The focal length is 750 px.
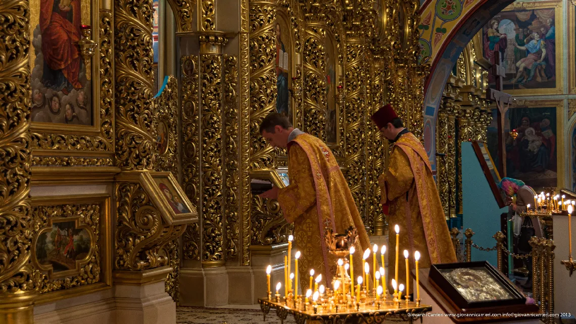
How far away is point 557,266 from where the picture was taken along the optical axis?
23.0ft

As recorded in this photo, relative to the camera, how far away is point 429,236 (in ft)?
22.3

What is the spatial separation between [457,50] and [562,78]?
13.1 metres

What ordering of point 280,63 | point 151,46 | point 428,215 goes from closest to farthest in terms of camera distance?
1. point 151,46
2. point 428,215
3. point 280,63

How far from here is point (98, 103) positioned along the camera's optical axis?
5102mm

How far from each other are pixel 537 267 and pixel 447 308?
499cm

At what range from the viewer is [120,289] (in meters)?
5.21

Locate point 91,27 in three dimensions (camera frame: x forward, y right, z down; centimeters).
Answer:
(508, -133, -91)

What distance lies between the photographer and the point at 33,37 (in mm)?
4633

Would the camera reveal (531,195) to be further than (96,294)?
Yes

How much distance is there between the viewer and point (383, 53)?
39.0 feet

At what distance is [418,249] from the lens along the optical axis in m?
6.86

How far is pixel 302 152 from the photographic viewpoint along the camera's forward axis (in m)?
5.29

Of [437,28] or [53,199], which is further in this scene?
[437,28]

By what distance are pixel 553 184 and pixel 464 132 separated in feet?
24.1

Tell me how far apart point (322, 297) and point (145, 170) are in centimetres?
234

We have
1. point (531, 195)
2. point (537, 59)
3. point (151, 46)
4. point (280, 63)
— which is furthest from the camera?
point (537, 59)

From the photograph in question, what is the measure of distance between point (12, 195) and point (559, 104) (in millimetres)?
25184

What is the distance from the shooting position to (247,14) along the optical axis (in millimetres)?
7535

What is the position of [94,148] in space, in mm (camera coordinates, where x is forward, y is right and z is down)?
(5043, -1303, -93)

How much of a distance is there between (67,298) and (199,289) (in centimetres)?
254

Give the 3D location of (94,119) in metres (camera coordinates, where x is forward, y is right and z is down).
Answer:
(5.07, -1.31, -0.29)

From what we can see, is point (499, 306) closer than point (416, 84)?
Yes
